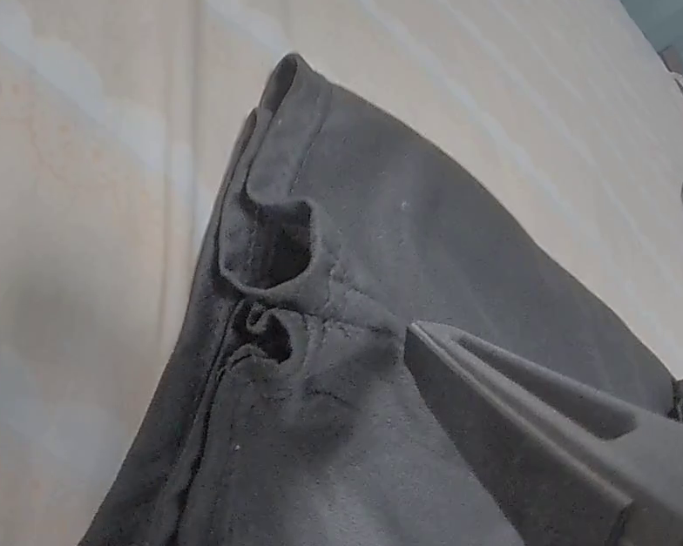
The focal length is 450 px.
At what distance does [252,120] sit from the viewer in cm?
14.1

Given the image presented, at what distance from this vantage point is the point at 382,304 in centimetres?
15.3

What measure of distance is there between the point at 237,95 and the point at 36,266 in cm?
8.7

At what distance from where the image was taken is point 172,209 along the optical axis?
0.391 feet

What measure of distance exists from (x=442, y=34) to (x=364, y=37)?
81 millimetres

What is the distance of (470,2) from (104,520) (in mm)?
357

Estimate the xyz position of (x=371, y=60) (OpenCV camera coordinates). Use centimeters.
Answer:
(1.8, -9.6, 19.8)

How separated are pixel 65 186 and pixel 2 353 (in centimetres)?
4.5

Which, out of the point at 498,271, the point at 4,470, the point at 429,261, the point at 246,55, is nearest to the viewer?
the point at 4,470

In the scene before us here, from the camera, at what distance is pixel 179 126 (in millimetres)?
124

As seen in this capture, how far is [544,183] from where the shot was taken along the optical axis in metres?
0.290

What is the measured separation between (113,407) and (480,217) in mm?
161

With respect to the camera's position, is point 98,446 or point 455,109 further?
point 455,109

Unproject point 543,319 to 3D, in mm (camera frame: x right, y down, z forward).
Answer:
(97, 26, 228)

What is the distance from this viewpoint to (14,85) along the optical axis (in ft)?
0.296

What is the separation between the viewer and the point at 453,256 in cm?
18.8

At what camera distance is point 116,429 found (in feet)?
0.338

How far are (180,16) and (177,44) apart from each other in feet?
0.042

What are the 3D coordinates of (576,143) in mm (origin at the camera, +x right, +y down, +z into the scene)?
(194, -90, 354)

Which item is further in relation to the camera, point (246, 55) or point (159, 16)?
point (246, 55)

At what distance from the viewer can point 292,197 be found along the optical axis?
0.447ft

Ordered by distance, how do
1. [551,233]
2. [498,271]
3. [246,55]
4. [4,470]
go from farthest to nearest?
[551,233]
[498,271]
[246,55]
[4,470]

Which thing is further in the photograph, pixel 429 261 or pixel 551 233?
pixel 551 233
